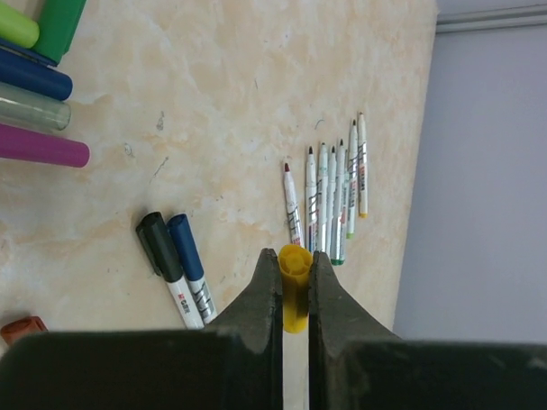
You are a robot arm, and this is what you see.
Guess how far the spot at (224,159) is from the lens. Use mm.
260 millimeters
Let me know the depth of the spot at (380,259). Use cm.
58.9 centimeters
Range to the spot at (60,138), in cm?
16.1 centimeters
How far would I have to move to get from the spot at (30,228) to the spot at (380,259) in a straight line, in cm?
50.7 centimeters
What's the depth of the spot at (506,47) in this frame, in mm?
716 millimeters
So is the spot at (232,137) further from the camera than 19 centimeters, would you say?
yes
